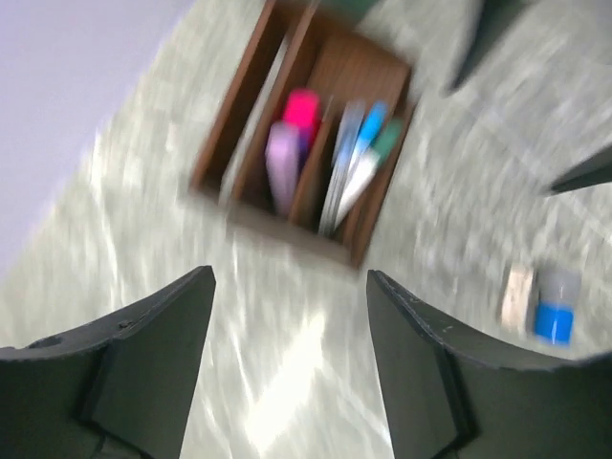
- In a 180-degree rotated copy of this photo, is the gripper to the left of the tan eraser?
- no
- Sideways bump of the tan eraser with the gripper: trailing edge is right or left, camera view?
- left
